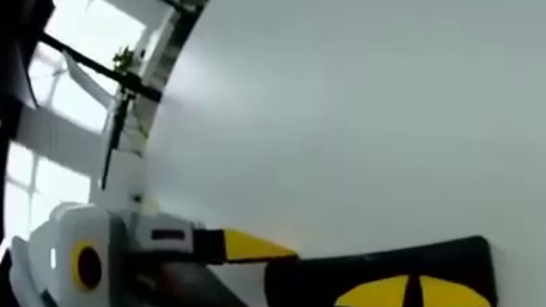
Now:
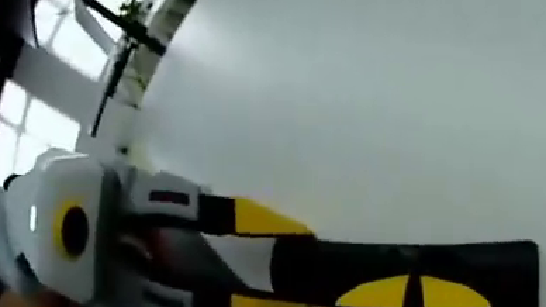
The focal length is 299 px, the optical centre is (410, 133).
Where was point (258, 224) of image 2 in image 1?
[246, 250]
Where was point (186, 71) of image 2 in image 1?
[182, 113]
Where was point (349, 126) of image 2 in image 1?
[326, 147]
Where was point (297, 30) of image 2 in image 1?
[274, 61]
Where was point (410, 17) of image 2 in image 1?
[372, 33]
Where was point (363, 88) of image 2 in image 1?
[335, 108]
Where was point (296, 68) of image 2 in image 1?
[276, 98]
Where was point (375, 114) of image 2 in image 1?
[347, 133]
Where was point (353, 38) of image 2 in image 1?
[323, 62]
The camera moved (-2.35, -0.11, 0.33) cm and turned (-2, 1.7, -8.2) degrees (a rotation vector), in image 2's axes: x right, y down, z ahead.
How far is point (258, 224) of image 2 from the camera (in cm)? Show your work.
Match in image 1: (246, 250)
Lens distortion: too large to triangulate
Depth by eye ≈ 14.4 cm
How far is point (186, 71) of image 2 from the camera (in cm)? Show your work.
Match in image 1: (182, 113)
Lens distortion: too large to triangulate
Depth by eye ≈ 39.2 cm
